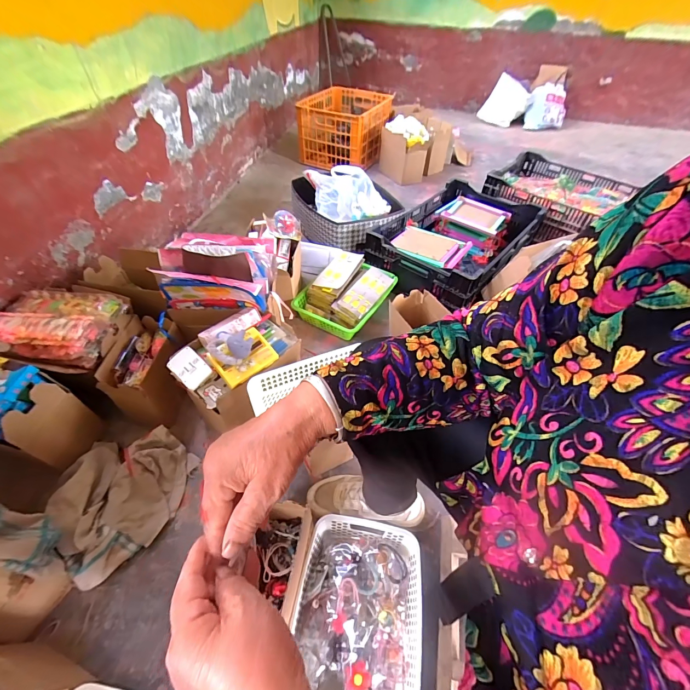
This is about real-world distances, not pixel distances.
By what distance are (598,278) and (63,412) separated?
3.010ft

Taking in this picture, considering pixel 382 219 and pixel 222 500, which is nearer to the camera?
pixel 222 500

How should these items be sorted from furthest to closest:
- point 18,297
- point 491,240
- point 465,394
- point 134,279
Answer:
point 491,240
point 134,279
point 18,297
point 465,394

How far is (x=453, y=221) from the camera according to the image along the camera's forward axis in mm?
1354

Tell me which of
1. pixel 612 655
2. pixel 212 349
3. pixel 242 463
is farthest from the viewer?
pixel 212 349

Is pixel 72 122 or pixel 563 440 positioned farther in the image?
pixel 72 122

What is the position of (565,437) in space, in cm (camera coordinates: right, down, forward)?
(14.2, 6.0, 21.6)

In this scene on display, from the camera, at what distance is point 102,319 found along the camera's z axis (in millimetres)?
754

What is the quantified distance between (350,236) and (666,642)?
121.2cm

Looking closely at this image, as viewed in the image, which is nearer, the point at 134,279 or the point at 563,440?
the point at 563,440

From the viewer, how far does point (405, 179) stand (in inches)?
78.74

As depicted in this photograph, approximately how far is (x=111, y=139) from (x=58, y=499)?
40.24 inches

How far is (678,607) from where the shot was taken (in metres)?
0.14

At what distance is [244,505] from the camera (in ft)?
0.81

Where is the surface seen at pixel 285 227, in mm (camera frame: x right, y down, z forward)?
(-178, -351, 999)

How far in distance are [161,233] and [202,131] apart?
0.57 m

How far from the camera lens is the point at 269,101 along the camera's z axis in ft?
7.64

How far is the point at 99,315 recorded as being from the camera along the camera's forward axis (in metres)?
0.76

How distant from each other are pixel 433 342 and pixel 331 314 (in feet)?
2.52

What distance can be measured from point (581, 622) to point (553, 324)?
17.8 cm

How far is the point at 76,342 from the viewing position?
70.3 centimetres

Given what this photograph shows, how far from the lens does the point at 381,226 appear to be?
122.4cm

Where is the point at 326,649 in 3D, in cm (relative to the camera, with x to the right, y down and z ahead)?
(-2.8, 47.3, 51.9)
